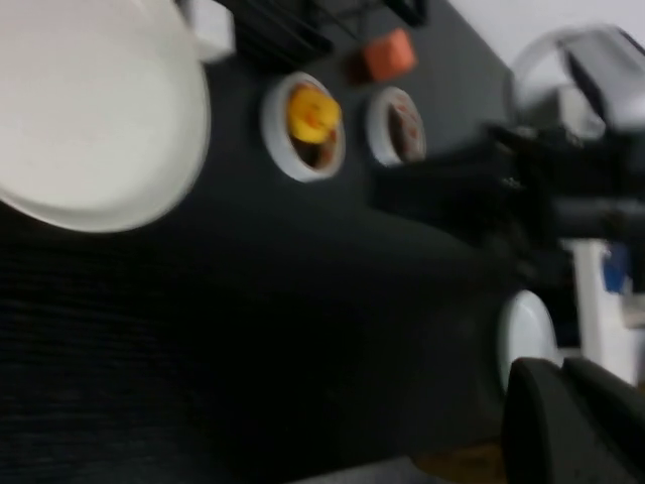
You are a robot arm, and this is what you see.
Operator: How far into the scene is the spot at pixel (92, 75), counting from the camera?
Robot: 37.9 cm
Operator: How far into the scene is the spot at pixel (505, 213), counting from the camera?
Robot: 33.3 cm
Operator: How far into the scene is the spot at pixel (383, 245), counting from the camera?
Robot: 64.8 cm
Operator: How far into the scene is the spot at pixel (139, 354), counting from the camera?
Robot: 38.1 cm
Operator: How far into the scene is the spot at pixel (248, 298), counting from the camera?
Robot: 46.7 cm
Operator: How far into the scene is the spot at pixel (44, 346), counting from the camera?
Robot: 33.3 cm
